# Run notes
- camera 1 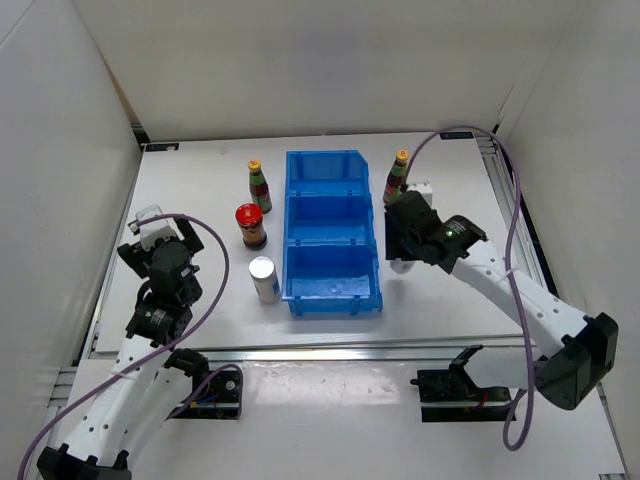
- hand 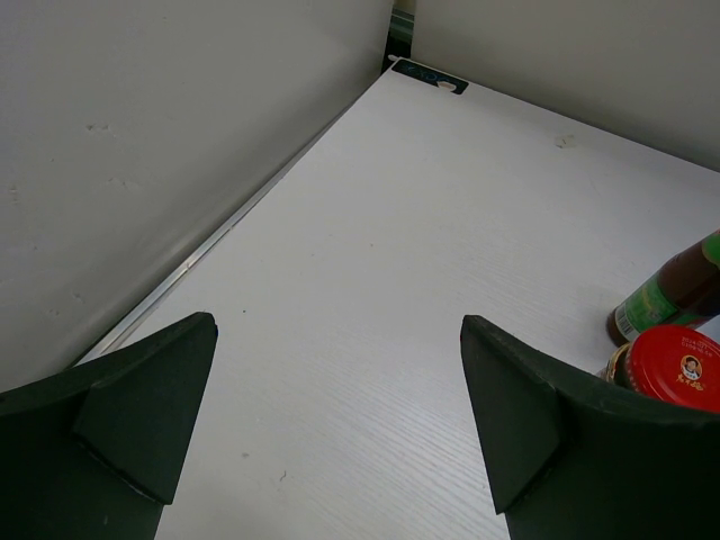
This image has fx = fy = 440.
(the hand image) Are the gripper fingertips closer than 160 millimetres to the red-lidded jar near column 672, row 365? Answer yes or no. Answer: No
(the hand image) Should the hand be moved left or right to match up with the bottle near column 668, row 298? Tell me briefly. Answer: Should be right.
